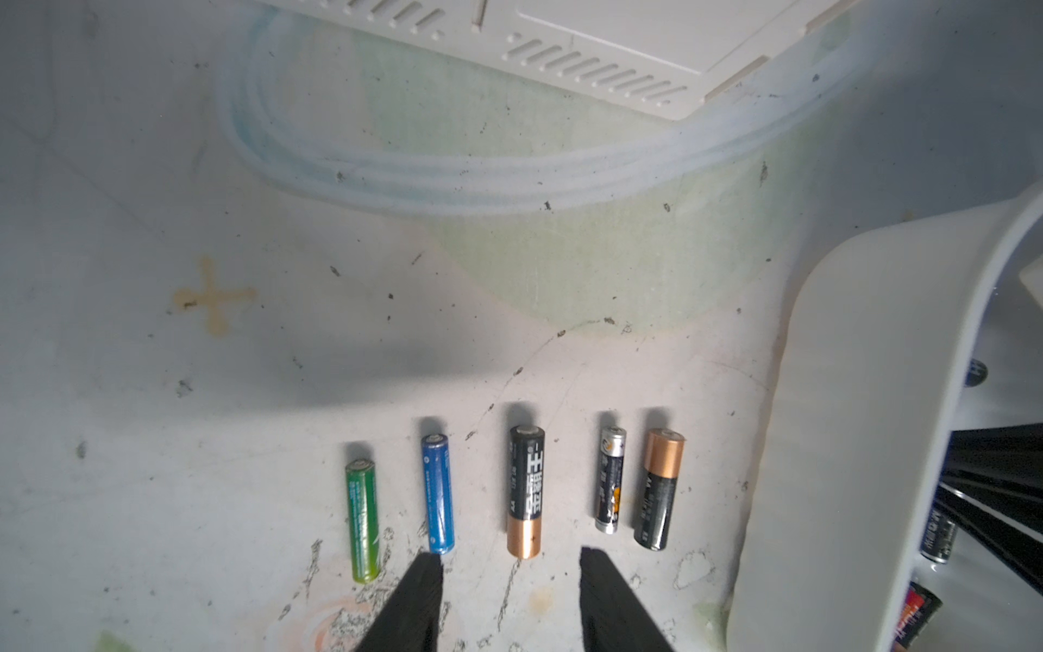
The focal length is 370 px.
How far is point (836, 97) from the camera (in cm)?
15.4
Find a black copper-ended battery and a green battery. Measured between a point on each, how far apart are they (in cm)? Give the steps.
Black copper-ended battery: at (664, 442), depth ≈ 15.4 cm
Green battery: at (360, 471), depth ≈ 13.1 cm
Difference across the image ≈ 11.9 cm
Depth difference = 15.4 − 13.1 = 2.3 cm
Straight-line distance = √(difference across the image² + depth difference²) = √(11.9² + 2.3²) = 12.1 cm
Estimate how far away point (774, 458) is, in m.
0.165
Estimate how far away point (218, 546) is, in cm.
13.4
